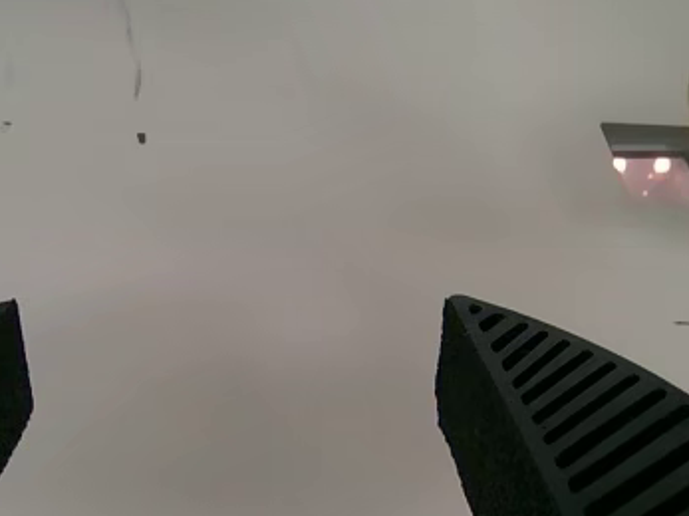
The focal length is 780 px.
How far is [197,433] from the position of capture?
0.883 ft

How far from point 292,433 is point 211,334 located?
0.164 ft

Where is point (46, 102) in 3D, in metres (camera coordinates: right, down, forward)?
(-0.134, -0.070, 0.344)

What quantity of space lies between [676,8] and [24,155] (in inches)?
15.44

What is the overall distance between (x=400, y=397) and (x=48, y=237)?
15.3 centimetres

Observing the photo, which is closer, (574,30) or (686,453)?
(686,453)

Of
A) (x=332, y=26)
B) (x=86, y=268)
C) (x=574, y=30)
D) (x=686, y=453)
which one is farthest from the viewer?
(x=574, y=30)

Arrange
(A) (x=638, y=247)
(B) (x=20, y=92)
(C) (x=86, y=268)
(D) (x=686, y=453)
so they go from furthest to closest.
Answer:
(A) (x=638, y=247) → (B) (x=20, y=92) → (C) (x=86, y=268) → (D) (x=686, y=453)

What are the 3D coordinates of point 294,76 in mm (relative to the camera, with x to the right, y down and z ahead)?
(-25, -89, 387)

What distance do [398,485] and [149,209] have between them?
0.150m

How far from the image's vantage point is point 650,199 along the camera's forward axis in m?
0.391

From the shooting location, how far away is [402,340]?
31.1cm

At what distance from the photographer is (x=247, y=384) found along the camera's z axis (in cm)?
28.5

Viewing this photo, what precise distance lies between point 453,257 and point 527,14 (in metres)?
0.189

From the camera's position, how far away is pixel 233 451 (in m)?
0.268

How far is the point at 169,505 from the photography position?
0.253 m

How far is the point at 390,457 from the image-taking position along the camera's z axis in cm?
28.0

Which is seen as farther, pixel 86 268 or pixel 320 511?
pixel 86 268

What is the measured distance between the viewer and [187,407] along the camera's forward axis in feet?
0.898

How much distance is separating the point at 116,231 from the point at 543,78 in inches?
9.63

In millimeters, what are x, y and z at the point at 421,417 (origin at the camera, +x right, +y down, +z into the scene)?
(29, 61, 292)

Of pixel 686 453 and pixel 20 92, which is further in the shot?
pixel 20 92

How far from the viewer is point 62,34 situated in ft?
1.216
